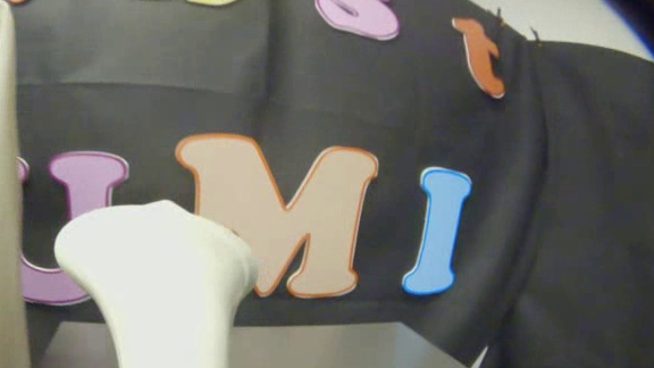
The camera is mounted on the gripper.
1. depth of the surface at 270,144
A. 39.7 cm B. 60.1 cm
B. 60.1 cm
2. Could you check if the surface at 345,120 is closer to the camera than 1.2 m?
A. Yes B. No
A. Yes
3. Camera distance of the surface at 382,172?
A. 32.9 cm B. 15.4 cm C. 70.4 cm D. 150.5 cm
C. 70.4 cm
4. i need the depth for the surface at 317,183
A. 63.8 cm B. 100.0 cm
A. 63.8 cm
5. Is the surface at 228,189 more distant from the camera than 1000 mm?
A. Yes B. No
B. No
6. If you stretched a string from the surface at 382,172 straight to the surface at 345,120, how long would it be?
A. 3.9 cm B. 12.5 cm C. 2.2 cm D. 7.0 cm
B. 12.5 cm
